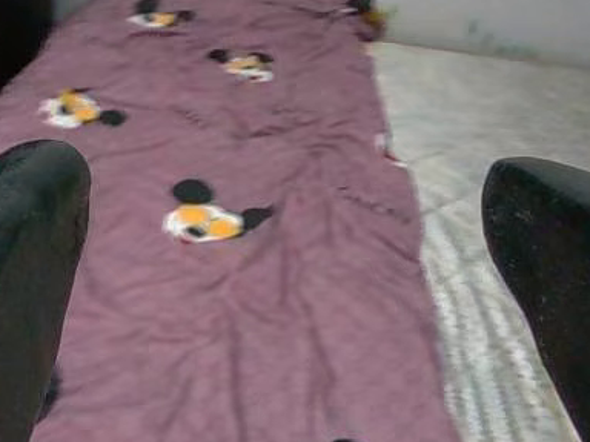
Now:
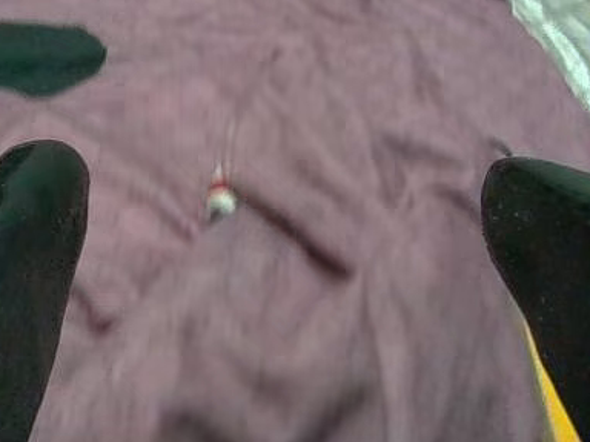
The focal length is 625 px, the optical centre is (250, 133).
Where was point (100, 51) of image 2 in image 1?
[57, 383]
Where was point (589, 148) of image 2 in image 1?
out of view
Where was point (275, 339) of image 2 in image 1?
out of view
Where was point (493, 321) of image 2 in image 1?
out of view
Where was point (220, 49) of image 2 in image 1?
[154, 367]
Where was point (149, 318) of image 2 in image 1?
out of view
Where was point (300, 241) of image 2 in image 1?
out of view
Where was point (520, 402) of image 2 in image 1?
out of view
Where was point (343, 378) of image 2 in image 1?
out of view
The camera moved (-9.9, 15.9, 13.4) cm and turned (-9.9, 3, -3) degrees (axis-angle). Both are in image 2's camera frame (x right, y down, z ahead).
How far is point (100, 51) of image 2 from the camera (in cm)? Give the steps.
Match in image 1: (57, 383)
Lens distortion: small
Without the rotation = (57, 383) rotated by (9.9, -3, 3) degrees = (22, 257)
Disparity in y = 257 − 51 = 206 px
Pixels from centre = 257 − 133 = 124 px
Depth = (focal length × move down − pixels from centre × move ahead) ÷ disparity = (625 × 15.9 − 124 × 13.4) ÷ 206 = (9937.5 − 1661.6) ÷ 206 = 8275.9 ÷ 206 = 40.2 cm
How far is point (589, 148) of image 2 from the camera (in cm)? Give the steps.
Match in image 1: out of view, so can't triangulate
Depth by eye ≈ 39.9 cm
